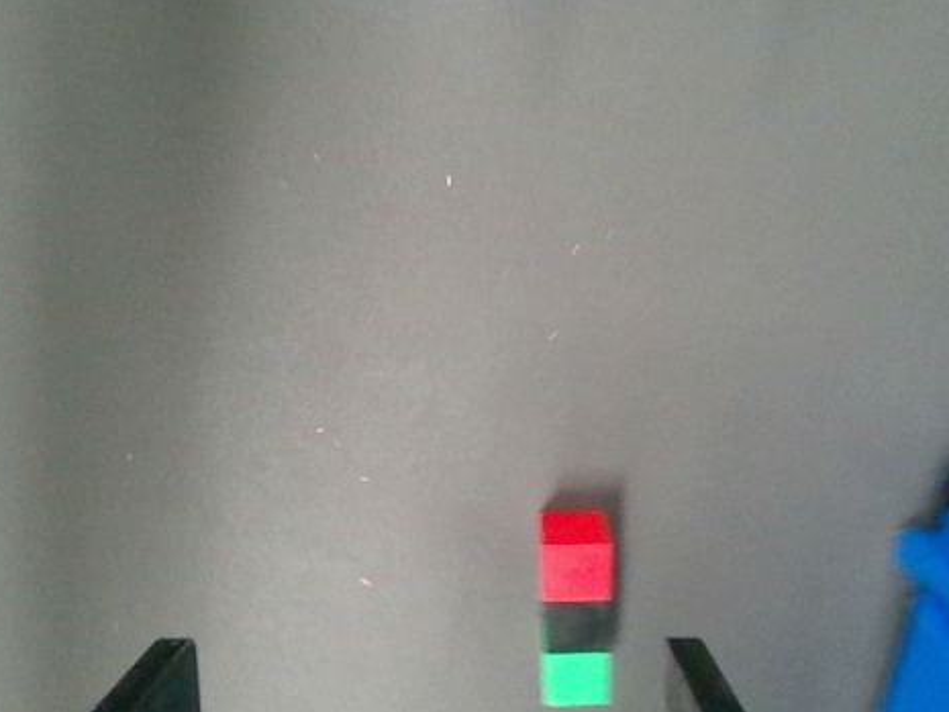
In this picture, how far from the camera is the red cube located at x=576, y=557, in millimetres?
It's about 402 millimetres away.

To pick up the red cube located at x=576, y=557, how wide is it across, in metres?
I'd put it at 0.036 metres.

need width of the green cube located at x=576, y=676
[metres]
Probably around 0.037 metres.

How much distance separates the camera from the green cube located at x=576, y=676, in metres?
Estimated at 0.417 metres.

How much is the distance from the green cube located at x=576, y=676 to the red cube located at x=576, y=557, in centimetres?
6.8 centimetres or so.

